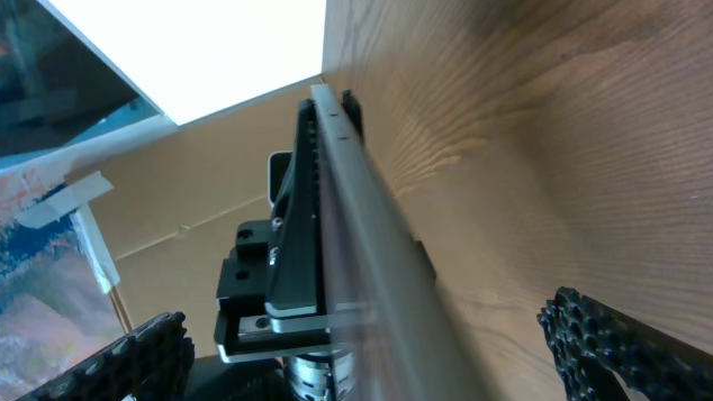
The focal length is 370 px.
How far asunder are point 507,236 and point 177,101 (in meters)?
0.665

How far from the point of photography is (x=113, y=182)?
0.751 meters

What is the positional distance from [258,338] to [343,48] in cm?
57.3

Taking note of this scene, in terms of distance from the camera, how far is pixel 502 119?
30.7 cm

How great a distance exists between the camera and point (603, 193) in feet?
0.787

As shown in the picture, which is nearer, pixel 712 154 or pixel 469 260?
pixel 712 154

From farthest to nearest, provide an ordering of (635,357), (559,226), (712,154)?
1. (559,226)
2. (712,154)
3. (635,357)

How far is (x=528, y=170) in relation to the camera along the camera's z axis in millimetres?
302

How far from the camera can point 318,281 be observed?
132mm

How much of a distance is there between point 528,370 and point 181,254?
0.655 metres

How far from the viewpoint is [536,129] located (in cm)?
27.3

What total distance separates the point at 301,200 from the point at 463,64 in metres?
0.257

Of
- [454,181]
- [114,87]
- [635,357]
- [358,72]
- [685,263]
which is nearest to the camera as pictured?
[635,357]

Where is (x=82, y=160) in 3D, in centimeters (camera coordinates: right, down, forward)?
(-57.3, -8.5, 74.9)

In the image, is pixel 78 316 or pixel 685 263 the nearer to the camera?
pixel 685 263

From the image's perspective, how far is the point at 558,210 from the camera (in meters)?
0.288

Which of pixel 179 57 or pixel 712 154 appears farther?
pixel 179 57

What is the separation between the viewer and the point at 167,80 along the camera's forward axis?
2.149ft

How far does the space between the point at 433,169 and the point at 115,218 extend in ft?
2.159

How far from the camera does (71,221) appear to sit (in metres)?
0.728

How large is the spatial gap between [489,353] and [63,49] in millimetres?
799

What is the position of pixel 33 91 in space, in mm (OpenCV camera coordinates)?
(-551, -186, 609)

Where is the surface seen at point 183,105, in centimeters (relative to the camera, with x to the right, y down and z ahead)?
(-35.5, -19.7, 74.3)
